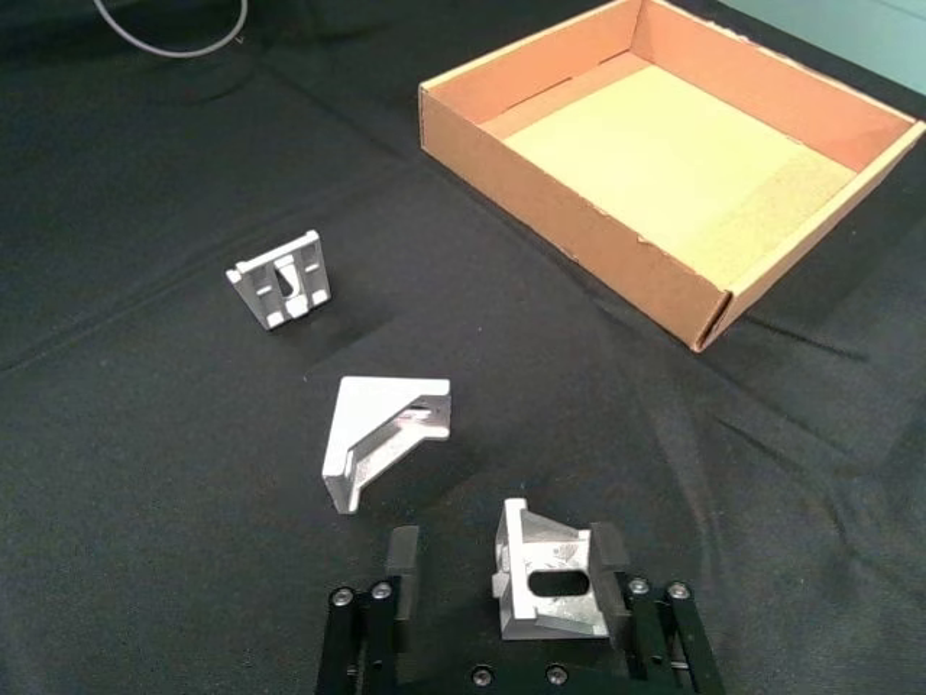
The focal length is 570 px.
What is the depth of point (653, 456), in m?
0.233
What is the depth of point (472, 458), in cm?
22.9
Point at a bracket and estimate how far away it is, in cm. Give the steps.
Location: (281, 283)
Opposite edges: (243, 300), (324, 265)
Size in the image = √((324 - 243)² + (300 - 265)²) = 88 px
Physical size ≈ 3.7 cm
Distance = focal length × physical size / size in the image = 570 × 3.7 / 88 = 24.0 cm
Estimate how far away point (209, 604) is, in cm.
19.4
